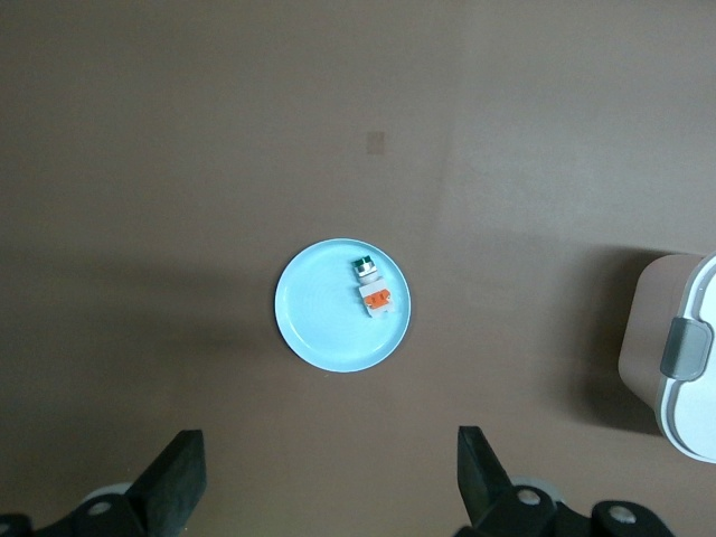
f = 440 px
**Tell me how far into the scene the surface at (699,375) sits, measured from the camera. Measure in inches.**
Roughly 17.2 inches from the viewpoint.

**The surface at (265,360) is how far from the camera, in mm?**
Maybe 617 millimetres.

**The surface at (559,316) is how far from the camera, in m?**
Depth: 0.594 metres.

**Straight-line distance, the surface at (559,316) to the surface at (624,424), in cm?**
Roughly 18.7 centimetres.

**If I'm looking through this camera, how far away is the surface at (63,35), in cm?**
About 56.7 centimetres from the camera.

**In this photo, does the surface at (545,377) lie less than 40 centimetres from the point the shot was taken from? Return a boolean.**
false

